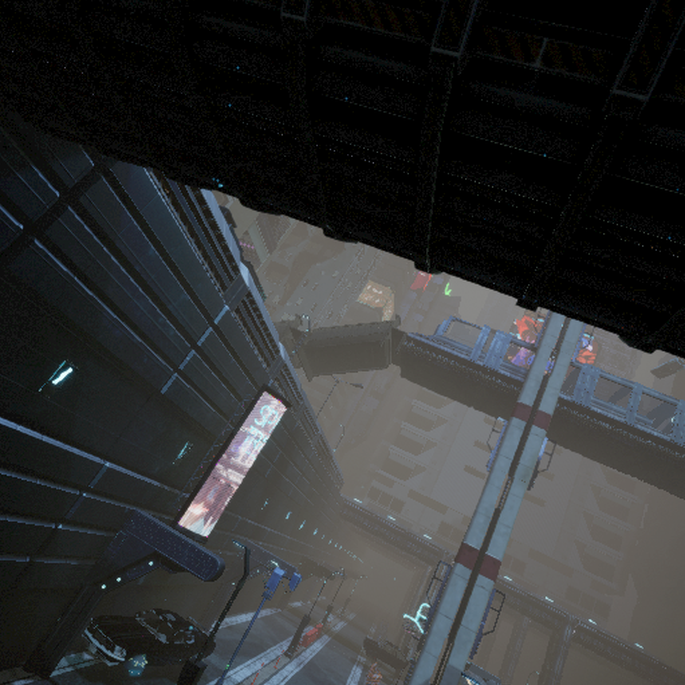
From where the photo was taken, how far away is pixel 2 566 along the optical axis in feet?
34.8

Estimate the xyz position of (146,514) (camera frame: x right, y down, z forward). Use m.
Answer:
(-6.52, 5.80, 14.49)

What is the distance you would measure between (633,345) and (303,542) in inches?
1615

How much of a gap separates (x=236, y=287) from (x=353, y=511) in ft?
130

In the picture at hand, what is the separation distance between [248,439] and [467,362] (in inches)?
606

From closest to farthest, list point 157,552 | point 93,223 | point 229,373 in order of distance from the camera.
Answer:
point 93,223 → point 157,552 → point 229,373

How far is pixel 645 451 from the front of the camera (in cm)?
2460

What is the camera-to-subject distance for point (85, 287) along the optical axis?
32.9 feet

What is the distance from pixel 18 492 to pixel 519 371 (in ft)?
85.4

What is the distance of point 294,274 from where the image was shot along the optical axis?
64.4 m

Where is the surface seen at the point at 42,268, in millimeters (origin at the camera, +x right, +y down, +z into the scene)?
(-5889, -1411, 9026)

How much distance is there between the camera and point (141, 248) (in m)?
11.0

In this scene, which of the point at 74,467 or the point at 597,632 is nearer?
the point at 74,467

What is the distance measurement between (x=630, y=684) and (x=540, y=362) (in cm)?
4991

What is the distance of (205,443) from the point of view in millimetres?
17307

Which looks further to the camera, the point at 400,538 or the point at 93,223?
the point at 400,538

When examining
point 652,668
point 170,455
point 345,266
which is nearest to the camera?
point 170,455

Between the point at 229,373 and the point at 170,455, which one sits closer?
the point at 170,455

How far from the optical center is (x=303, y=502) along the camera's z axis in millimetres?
33051

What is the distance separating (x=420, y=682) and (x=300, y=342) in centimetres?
2055

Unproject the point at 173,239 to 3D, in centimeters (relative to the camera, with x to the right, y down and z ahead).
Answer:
(-437, -264, 1177)

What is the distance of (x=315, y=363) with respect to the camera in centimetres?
3293

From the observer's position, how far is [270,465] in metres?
23.8
